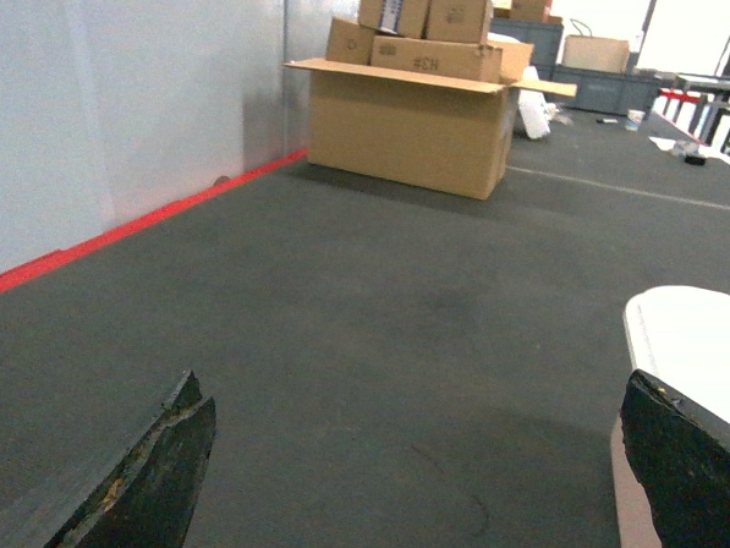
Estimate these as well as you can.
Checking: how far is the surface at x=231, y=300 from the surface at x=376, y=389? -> Close to 0.25 meters.
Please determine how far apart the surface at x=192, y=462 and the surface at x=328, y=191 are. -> roughly 1.01 meters
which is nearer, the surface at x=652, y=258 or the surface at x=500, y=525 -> The surface at x=500, y=525.
